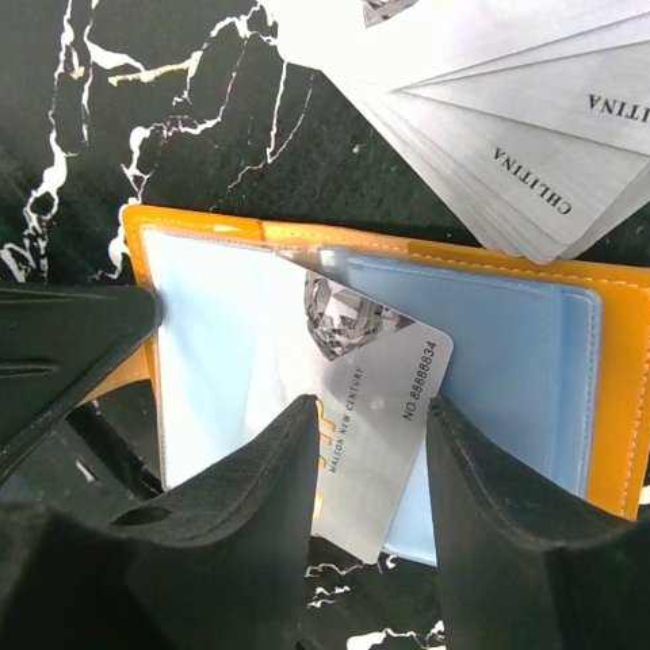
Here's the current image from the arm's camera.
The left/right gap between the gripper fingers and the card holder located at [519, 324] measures 3.4 centimetres to the right.
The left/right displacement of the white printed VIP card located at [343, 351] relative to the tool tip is 0.7 centimetres to the left.
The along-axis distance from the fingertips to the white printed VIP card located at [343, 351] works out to 1.5 centimetres.
